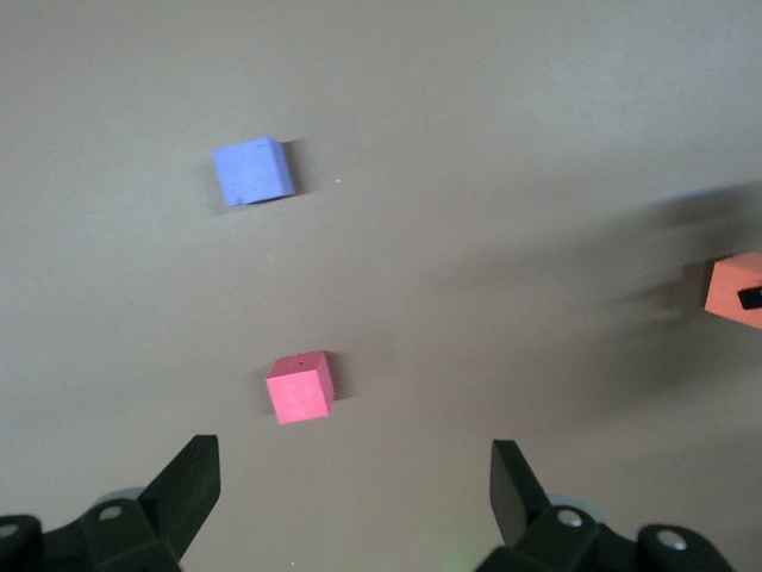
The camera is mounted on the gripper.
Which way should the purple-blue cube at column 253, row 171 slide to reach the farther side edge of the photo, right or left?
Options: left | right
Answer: right
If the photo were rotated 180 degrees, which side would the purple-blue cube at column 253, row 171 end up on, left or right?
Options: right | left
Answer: right
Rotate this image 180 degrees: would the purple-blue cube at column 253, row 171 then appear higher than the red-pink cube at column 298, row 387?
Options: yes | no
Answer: no
